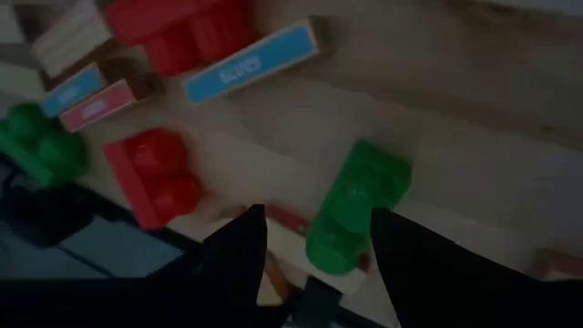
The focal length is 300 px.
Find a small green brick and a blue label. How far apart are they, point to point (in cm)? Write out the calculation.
Small green brick: pixel (358, 205), depth ≈ 13.1 cm
Blue label: pixel (250, 62), depth ≈ 13.1 cm
Offset across the image ≈ 8.0 cm
Depth offset = 13.1 - 13.1 = 0.0 cm
Distance = √(offset across the image² + depth offset²) = √(8.0² + 0.0²) = 8.0 cm
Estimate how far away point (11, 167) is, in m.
0.310
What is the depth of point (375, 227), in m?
0.099
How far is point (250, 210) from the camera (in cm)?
9.8
